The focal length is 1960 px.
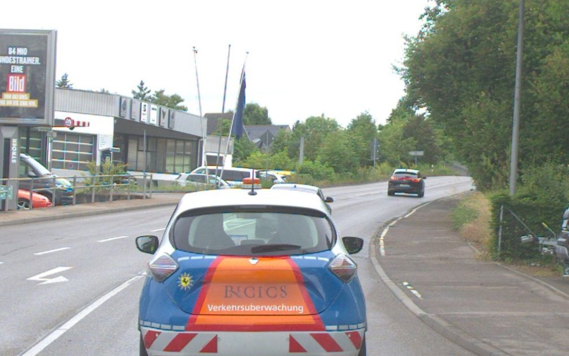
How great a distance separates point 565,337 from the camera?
1933 cm

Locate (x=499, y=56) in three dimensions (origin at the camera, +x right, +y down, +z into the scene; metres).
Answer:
(7.07, -3.97, 64.75)

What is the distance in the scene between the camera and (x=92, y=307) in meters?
23.9

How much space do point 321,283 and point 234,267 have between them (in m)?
0.64

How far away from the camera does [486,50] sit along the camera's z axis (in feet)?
218

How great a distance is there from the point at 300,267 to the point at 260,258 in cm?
29

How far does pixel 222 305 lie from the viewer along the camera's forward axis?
44.8 feet

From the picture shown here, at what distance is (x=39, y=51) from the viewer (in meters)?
58.2

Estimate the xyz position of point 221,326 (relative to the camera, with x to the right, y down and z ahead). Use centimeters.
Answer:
(-44, 103, 1361)

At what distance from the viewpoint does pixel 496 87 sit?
211 ft

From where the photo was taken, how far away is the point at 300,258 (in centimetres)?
1382

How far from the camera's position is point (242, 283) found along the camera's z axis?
44.9 feet

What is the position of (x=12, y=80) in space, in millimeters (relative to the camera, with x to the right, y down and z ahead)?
(-8095, -2883, 58295)

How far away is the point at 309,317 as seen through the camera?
45.0ft
